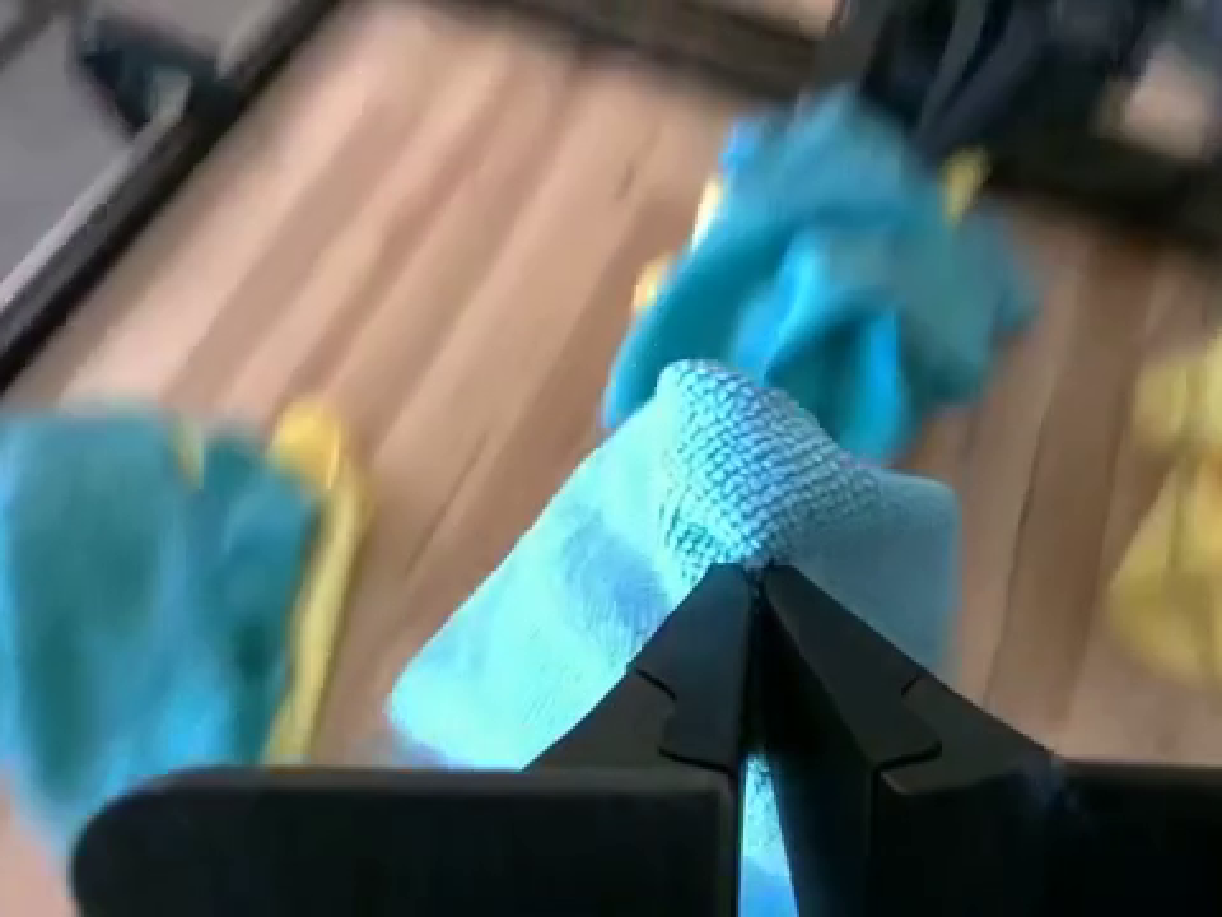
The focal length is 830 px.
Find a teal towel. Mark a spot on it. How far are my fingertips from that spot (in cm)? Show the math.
Where the fingertips would meet: pixel (760, 610), depth ≈ 11.0 cm
Teal towel: pixel (856, 301), depth ≈ 33.3 cm
Ahead = object depth - fingertip depth = 33.3 - 11.0 = 22.3 cm
Right of the fingertips ≈ 6.0 cm
Down from the fingertips ≈ -8.5 cm
Straight-line distance = √(ahead² + right² + down²) = √(22.3² + 6.0² + (-8.5)²) = 24.6 cm
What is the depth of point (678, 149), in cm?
50.0
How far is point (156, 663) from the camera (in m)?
0.325
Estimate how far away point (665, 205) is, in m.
0.483
